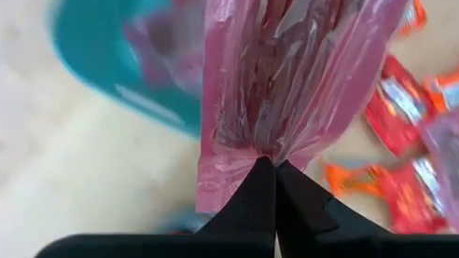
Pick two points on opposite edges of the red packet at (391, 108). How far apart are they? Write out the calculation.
True size ≈ 5.6 cm
Edges: (371, 127), (418, 84)
Size in the image = √((418 - 371)² + (127 - 84)²) = 64 px
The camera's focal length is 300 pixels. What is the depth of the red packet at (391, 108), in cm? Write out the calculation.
Distance from the camera = focal length · true size / size in the image = 300 · 5.6 / 64 = 26.2 cm
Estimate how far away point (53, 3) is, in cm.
24.8
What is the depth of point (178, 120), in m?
0.257
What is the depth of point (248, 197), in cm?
7.3
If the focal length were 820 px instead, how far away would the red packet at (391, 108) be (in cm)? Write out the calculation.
Distance from the camera = focal length · true size / size in the image = 820 · 5.6 / 64 = 71.8 cm
